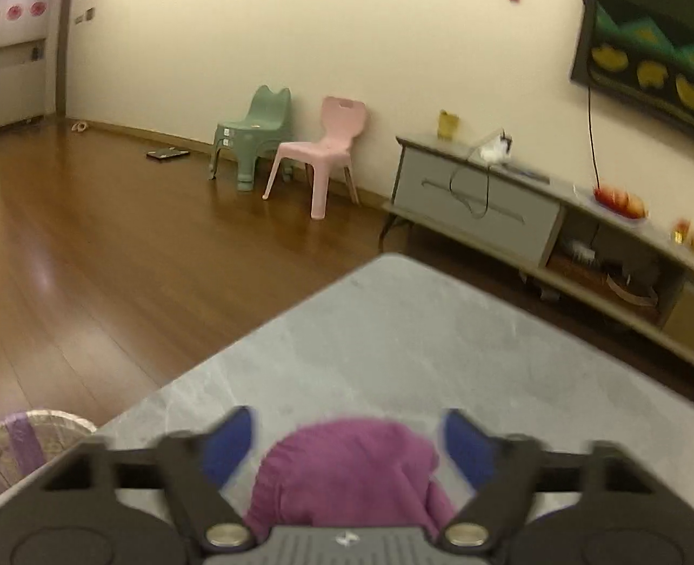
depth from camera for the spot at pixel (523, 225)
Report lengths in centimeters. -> 135.0 cm
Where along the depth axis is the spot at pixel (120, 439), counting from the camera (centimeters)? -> 23.8 cm
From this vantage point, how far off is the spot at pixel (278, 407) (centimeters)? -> 29.2 cm
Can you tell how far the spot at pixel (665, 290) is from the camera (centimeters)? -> 115.0 cm
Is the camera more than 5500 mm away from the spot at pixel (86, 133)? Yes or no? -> no
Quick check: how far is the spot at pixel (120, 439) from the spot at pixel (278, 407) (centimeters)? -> 12.2 cm
